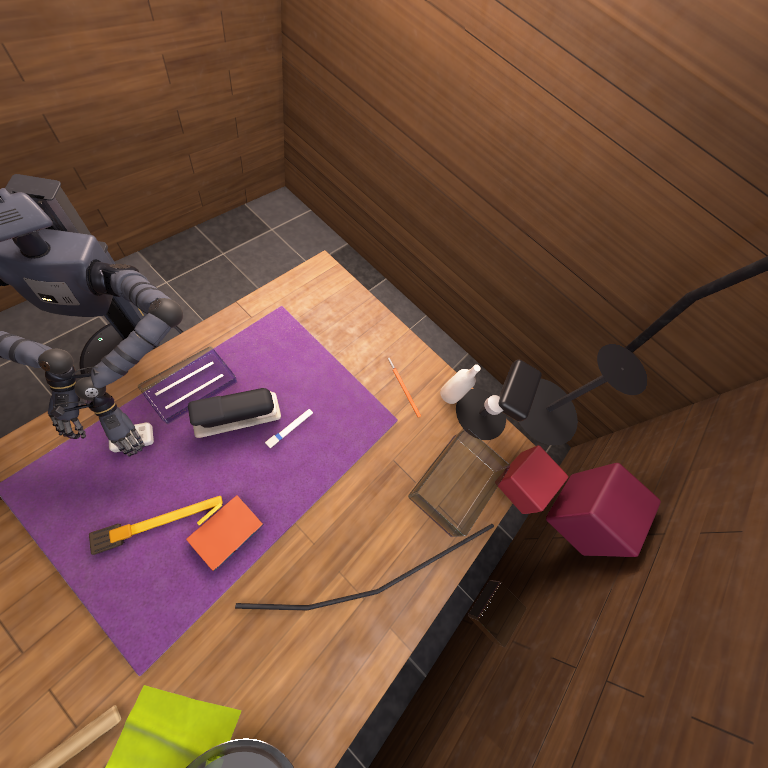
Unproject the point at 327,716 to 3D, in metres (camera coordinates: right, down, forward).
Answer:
(-0.177, 1.043, 1.113)

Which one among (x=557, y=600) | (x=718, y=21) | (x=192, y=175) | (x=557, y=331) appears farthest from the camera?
(x=192, y=175)

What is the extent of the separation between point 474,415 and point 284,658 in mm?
1179

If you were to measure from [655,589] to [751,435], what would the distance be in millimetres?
728

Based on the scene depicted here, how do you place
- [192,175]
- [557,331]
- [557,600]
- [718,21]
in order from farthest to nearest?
[192,175], [557,331], [557,600], [718,21]

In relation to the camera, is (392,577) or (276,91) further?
(276,91)

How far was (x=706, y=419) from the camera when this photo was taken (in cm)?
165.3

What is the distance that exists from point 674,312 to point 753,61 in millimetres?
786

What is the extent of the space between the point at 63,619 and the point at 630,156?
2544 mm

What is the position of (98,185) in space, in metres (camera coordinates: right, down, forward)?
(-1.620, -1.126, 2.013)

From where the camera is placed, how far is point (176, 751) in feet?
3.295

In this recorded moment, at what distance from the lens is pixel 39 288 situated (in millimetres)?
1239

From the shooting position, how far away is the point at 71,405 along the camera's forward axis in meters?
1.058

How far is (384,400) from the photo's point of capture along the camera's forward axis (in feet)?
5.264

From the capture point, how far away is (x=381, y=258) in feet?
9.139

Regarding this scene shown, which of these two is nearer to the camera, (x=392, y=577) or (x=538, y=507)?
(x=392, y=577)

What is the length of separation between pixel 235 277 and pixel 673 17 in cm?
250.0

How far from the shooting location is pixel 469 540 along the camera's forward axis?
142.6 centimetres

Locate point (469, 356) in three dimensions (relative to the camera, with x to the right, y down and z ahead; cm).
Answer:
(66.7, -21.4, 276.7)

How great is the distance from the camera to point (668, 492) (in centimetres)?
148.5

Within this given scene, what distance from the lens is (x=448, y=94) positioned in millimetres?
1724

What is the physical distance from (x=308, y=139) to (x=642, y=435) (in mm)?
2899
